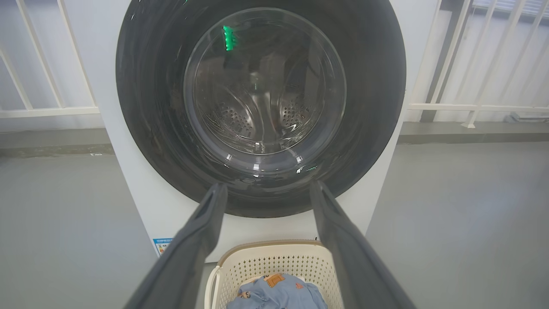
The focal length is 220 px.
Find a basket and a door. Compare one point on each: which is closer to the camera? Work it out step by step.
Basket: pixel (275, 261), depth ≈ 52.1 cm
Door: pixel (369, 86), depth ≈ 36.0 cm
Compare the depths: 36.0 < 52.1
Closer to the camera: door
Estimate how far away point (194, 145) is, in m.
0.406
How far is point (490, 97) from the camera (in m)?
1.203
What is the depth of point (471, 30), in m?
1.055
